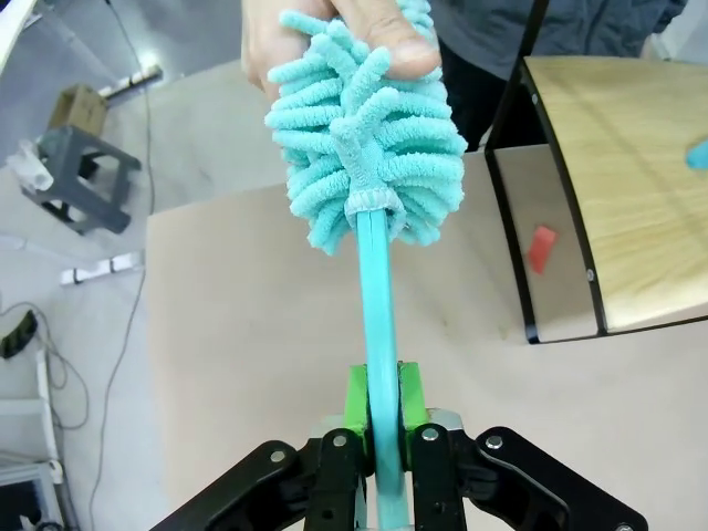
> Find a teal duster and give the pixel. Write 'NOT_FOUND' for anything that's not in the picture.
(365,145)
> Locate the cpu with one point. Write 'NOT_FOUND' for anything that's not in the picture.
NOT_FOUND
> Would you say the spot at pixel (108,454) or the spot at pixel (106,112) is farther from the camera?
the spot at pixel (106,112)
